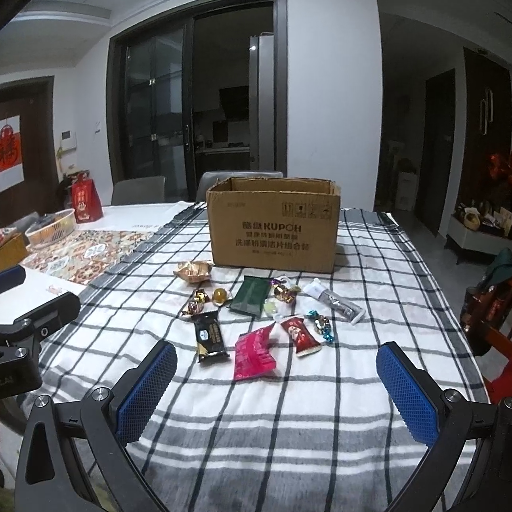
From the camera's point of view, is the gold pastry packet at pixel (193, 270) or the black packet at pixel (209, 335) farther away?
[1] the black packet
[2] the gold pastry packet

2

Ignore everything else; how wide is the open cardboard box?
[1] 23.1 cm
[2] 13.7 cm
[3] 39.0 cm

1

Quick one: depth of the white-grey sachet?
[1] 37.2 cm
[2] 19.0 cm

1

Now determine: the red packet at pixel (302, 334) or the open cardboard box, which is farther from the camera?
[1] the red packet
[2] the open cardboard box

2

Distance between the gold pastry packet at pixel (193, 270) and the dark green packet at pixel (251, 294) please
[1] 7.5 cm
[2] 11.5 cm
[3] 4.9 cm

2

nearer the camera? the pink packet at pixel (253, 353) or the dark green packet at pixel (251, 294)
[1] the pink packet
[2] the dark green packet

1

